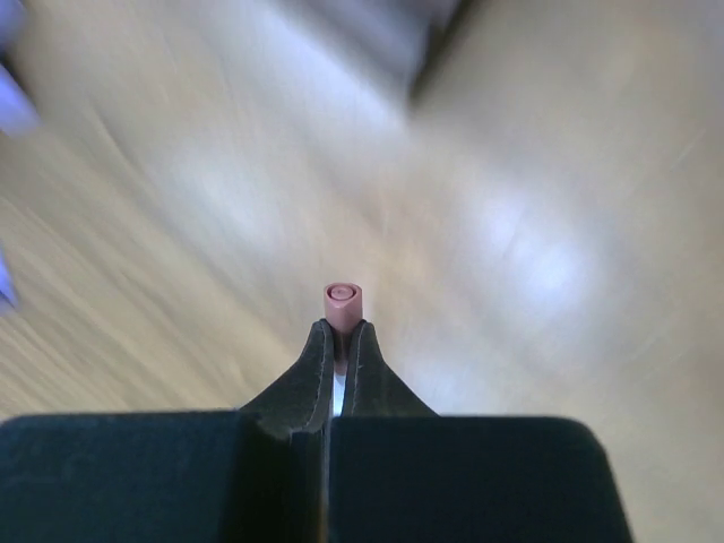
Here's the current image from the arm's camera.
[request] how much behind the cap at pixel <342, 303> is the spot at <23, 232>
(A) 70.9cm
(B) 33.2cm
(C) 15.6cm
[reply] C
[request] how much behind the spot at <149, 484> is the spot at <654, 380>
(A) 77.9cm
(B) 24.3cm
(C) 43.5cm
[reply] B
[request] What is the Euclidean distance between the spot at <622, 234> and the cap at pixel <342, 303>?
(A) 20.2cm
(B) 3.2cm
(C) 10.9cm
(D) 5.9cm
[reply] A
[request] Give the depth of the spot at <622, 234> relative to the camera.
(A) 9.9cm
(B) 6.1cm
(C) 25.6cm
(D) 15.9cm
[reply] C
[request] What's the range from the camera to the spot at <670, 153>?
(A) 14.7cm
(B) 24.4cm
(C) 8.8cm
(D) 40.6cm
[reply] B
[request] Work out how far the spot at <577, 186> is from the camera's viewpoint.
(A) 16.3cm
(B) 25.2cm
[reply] B
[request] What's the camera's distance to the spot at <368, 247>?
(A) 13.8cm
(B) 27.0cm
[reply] B
